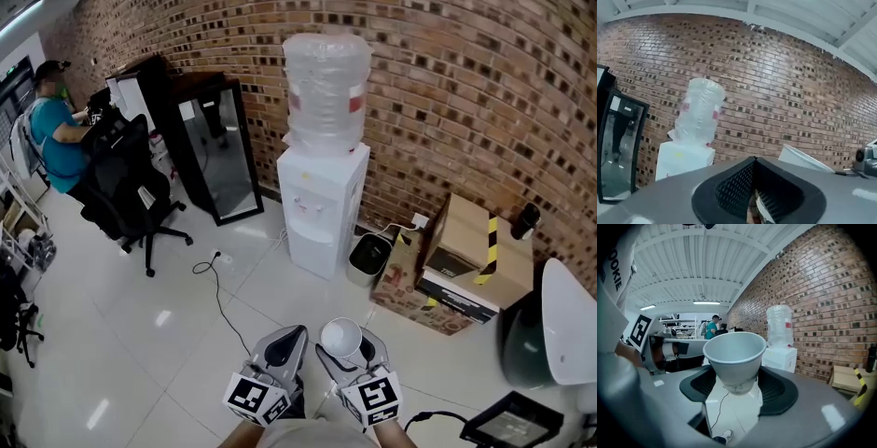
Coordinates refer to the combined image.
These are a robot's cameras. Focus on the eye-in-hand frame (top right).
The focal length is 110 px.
Tell me how far it is between point [719, 47] and point [818, 131]. In inches, please.
Answer: 57.2 in
Depth order question: does point [818, 131] come after point [803, 32] going away from the camera? (yes/no)
Answer: no
Tell me if point [789, 98] is nearer to the camera than 23 in. (yes/no)
Answer: no
How far does the camera sit from point [698, 72]? In inches, please.
Answer: 42.4 in
Quick one: depth of point [704, 76]? In inches, please.
Answer: 42.2 in
